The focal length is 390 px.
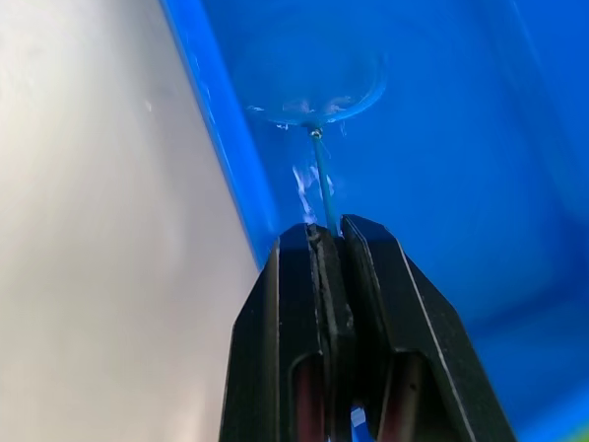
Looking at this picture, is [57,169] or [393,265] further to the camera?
[57,169]

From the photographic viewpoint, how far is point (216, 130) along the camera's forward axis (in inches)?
3.82

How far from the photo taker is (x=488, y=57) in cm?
20.8

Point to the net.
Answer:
(314, 89)

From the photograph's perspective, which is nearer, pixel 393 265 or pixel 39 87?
pixel 393 265

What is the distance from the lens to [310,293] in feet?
0.212

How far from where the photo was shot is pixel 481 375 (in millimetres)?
56

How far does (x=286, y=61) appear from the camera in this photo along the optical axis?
0.538ft

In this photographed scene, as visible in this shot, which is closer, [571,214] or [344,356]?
[344,356]

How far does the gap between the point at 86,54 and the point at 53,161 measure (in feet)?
0.173

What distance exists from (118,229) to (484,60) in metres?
0.208

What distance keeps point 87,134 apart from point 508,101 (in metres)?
0.218

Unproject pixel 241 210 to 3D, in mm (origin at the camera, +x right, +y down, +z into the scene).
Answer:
(-13, -3, 96)

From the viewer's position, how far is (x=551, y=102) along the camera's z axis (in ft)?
0.670

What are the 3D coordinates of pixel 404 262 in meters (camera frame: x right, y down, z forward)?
(0.020, 0.008, 0.069)

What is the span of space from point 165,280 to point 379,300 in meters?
0.137

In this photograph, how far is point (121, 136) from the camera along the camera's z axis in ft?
0.589

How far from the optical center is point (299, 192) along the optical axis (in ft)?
0.532
